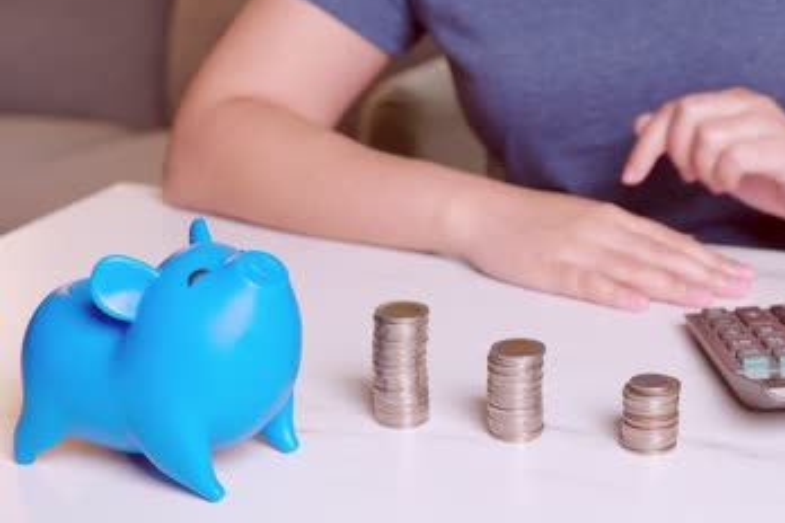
Input: Planning a pinch grasp on the coin stack near <400, 364>: how wide is it? (in metres) Leave out the unit.
Output: 0.020
Input: What's the end-to-end length of the coin stack near <400, 364>? (in metres) Leave out the unit.
Output: 0.051
Input: I'd like to know the distance between the coin stack near <400, 364> and the blue piggy bank near <165, 359>. (in metres) Leave out the unit.
Output: 0.109
Input: how wide is the blue piggy bank, more than 0.2 meters? Reply YES or NO.
Output: NO
Input: What depth does the camera see the coin stack near <400, 364> at? (in metres) Leave out the unit.
Output: 0.906
